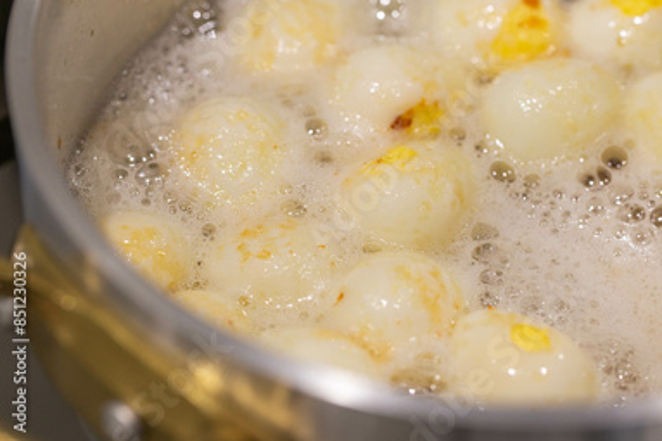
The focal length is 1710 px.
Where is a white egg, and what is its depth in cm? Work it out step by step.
Position in the image: (517, 362)
Endpoints: (448, 346), (595, 379)
Size in the image = sqrt((595 - 448)**2 + (379 - 346)**2) = 151 px
Real size ~ 3.0 cm
Depth = focal length * real size / size in the image = 1710 * 3.0 / 151 = 34.0 cm
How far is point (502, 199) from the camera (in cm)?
39.8
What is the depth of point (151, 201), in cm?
39.1
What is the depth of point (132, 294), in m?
0.309
